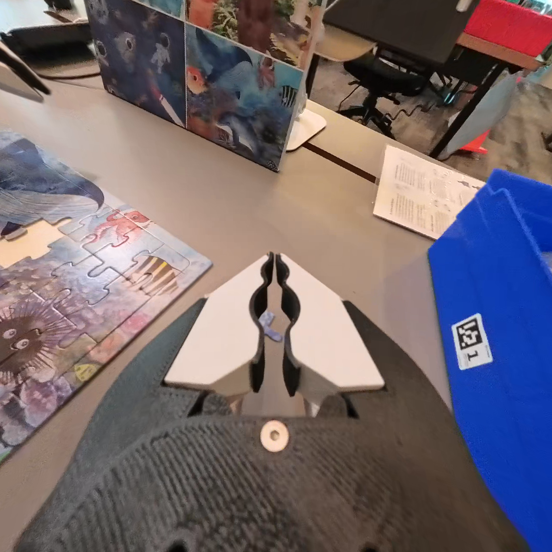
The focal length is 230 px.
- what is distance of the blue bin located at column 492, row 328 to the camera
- Estimated at 171 millimeters.
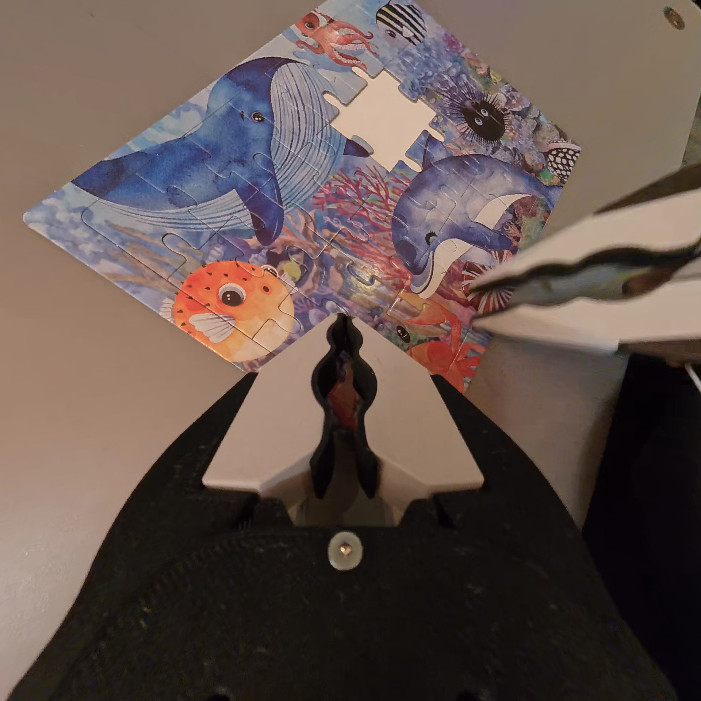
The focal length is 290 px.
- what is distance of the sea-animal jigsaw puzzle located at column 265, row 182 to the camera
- Estimated at 162 millimeters.
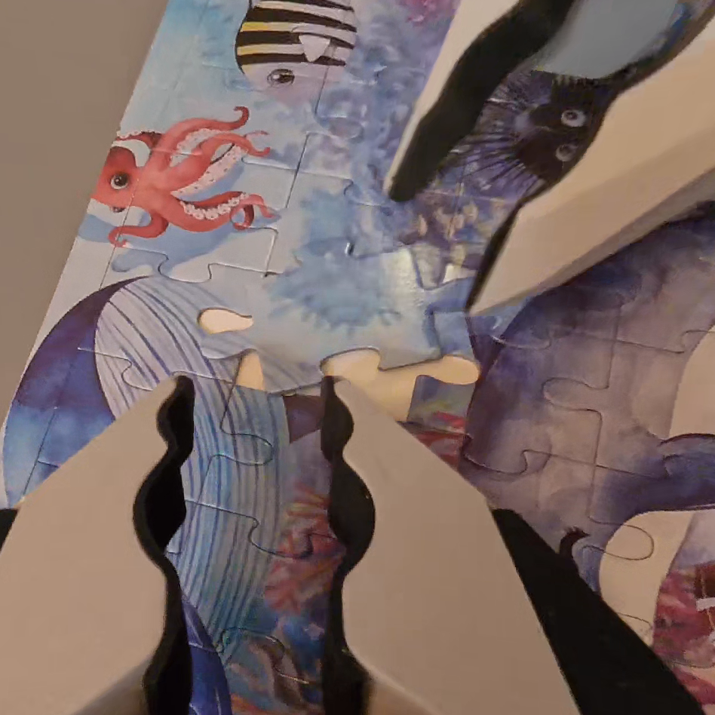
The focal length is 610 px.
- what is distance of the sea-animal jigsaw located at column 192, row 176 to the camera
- Estimated at 191 millimeters.
